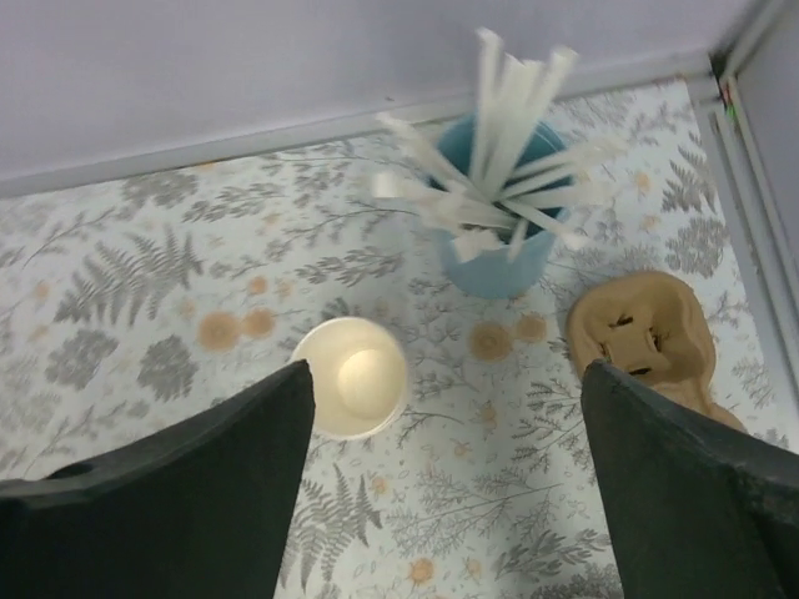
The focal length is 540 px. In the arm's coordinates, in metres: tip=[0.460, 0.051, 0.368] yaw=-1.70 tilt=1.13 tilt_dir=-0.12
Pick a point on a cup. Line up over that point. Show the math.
Cup: pixel (350, 350)
Spot straight below the gripper: (467, 424)
Offset right in the picture ≈ -0.082 m
Offset up in the picture ≈ 0.049 m
Picture right, in the arm's axes = (cos(yaw), sin(yaw)) = (cos(-1.70), sin(-1.70)) = (-0.129, -0.992)
Picture up, in the arm's axes = (-sin(yaw), cos(yaw)) = (0.992, -0.129)
Move = offset right × picture right + offset up × picture up = -0.082 × (-0.129, -0.992) + 0.049 × (0.992, -0.129) = (0.059, 0.075) m
Goal = tip + move = (0.460, 0.051) + (0.059, 0.075) = (0.519, 0.126) m
Distance to move = √(0.059² + 0.075²) = 0.095 m
Lined up before the move (within 0.02 m)? 0.095 ≥ 0.02, so no
